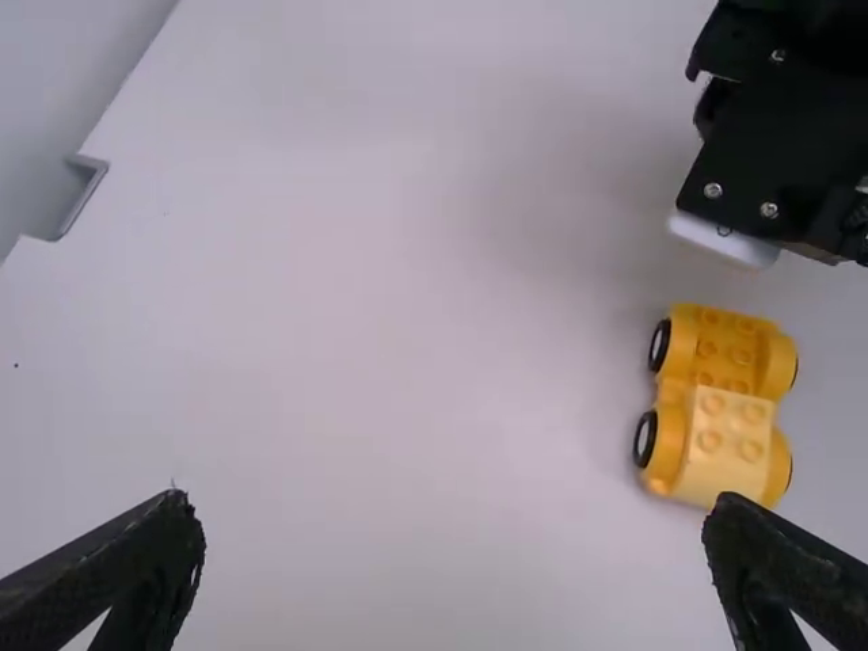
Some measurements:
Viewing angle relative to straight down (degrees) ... 23
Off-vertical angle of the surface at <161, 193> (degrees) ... 90
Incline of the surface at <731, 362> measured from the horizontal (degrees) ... 4
